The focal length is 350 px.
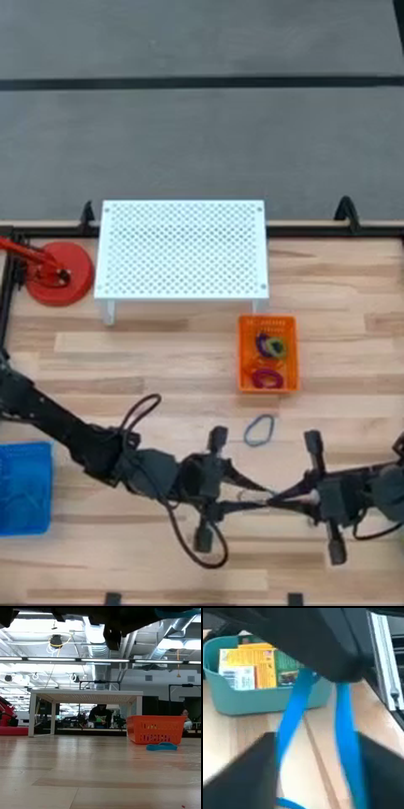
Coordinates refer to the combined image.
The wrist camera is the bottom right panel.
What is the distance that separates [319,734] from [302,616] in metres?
0.280

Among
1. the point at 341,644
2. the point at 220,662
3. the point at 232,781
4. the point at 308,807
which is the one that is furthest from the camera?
the point at 220,662

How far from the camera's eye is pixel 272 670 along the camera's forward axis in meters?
0.407

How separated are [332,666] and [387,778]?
3.6 centimetres

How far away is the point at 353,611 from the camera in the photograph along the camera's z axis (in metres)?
0.104

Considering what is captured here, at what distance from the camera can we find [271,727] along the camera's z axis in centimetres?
38.5

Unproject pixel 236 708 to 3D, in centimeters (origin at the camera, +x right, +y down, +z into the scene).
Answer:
(-7.6, 0.0, 39.1)

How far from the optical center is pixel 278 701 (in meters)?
0.395

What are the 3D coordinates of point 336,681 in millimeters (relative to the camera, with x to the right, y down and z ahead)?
(9, -8, 99)

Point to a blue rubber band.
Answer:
[291,730]

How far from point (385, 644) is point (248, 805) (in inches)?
16.00

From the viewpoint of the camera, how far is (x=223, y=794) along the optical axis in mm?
66

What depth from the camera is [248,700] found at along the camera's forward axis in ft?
1.267

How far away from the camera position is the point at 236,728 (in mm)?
381

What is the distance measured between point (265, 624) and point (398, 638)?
46.7 cm

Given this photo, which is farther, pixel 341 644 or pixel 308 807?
pixel 308 807

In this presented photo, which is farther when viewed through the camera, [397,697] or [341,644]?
[397,697]

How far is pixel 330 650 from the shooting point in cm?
9.8
